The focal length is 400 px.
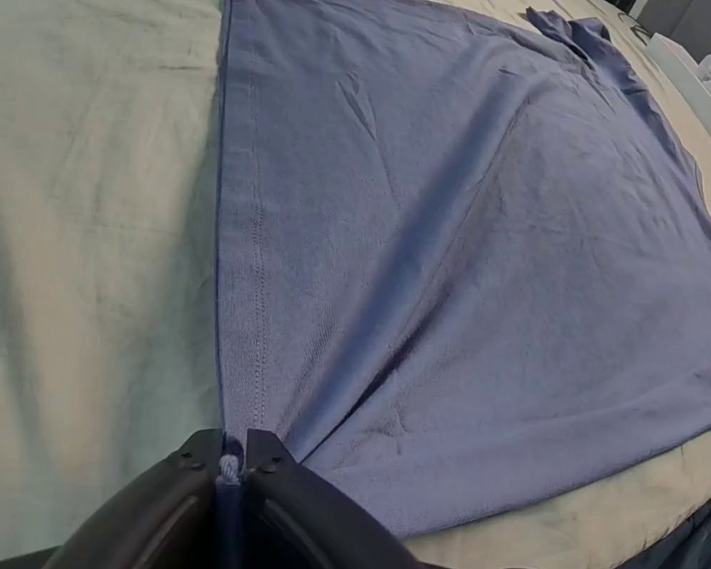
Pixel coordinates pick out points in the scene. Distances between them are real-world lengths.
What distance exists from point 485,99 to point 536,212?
118 millimetres

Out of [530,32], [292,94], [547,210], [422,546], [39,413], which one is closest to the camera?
[39,413]

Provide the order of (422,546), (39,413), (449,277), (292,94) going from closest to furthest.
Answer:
1. (39,413)
2. (422,546)
3. (449,277)
4. (292,94)

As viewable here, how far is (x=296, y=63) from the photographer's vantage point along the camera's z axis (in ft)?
0.876

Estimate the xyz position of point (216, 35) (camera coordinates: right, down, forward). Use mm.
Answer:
(-98, -194, 260)

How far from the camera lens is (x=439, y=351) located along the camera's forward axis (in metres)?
0.198

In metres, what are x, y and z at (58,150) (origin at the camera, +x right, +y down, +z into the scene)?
(-0.165, -0.077, 0.177)

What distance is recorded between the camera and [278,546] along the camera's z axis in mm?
69

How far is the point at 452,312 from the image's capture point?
8.28 inches

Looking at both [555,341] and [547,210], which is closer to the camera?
[555,341]

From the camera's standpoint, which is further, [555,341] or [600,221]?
[600,221]

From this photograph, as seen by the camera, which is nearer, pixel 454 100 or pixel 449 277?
pixel 449 277

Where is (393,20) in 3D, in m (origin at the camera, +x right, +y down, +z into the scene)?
(0.052, -0.256, 0.347)

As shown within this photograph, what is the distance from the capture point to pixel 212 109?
0.731 feet

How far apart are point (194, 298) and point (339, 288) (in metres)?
0.069

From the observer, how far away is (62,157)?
0.175 metres

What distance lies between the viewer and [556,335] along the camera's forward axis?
232mm

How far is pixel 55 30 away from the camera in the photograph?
0.220 metres

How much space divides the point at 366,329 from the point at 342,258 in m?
0.039

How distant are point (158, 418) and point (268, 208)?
117 mm

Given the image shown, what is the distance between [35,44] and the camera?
20.7 centimetres

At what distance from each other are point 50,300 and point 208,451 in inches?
4.74

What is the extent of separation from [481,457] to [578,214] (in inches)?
8.15
